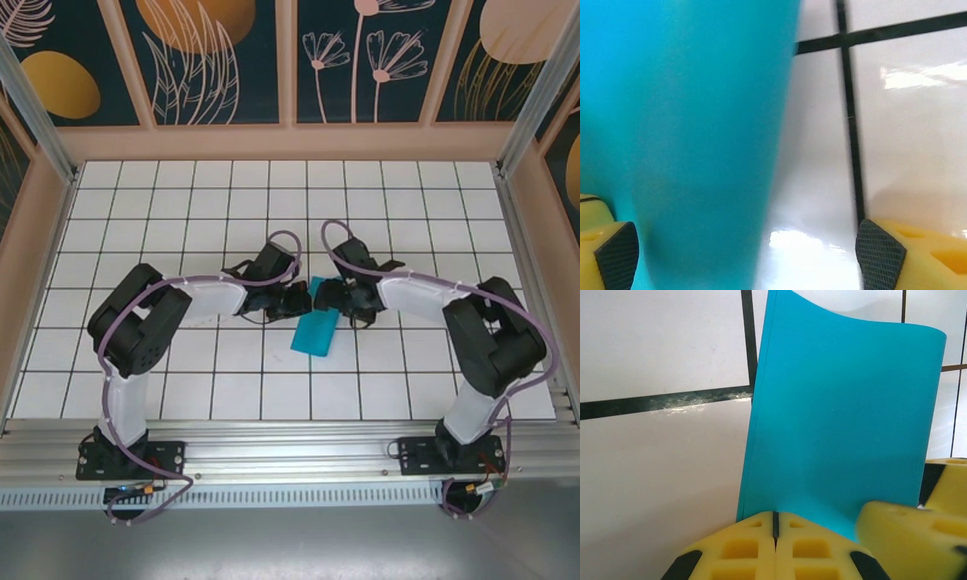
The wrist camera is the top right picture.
how far sideways is the bulging paper seen at (682, 130) from the tool tip
Answer: About 1.9 centimetres to the left.
How much higher or lower than the tool line is the bulging paper seen at (682, 130), as seen by the wrist camera?
Answer: That's 3.3 centimetres up, gripper frame.
Give me the depth of the bulging paper seen at (682, 130).
Answer: The depth is 8.7 centimetres.
